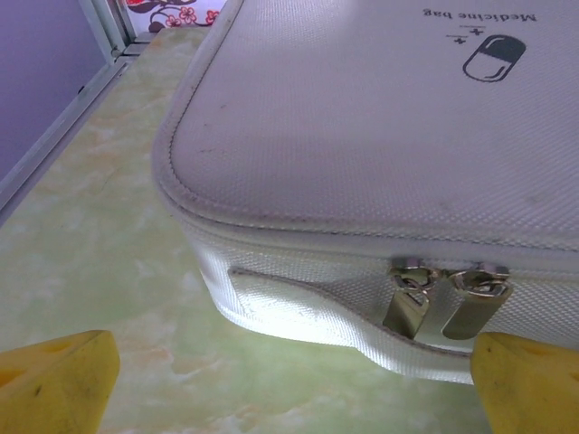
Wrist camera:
[INFO] proximity winner the spot at pixel x=44, y=130 vs the spot at pixel x=566, y=322: the spot at pixel x=566, y=322
[INFO] the spot at pixel x=566, y=322–the spot at pixel x=161, y=369 distance: 15.5 centimetres
[INFO] depth at the spot at pixel x=161, y=369: 15.9 centimetres
[INFO] the spot at pixel x=545, y=406 camera range: 6.8 centimetres
[INFO] real distance the spot at pixel x=545, y=406 to the spot at pixel x=44, y=130: 40.9 centimetres
[INFO] viewer distance to the spot at pixel x=365, y=325: 11.3 centimetres
[INFO] the spot at pixel x=32, y=104 z distance from camera: 32.5 centimetres
[INFO] depth at the spot at pixel x=183, y=169: 10.6 centimetres
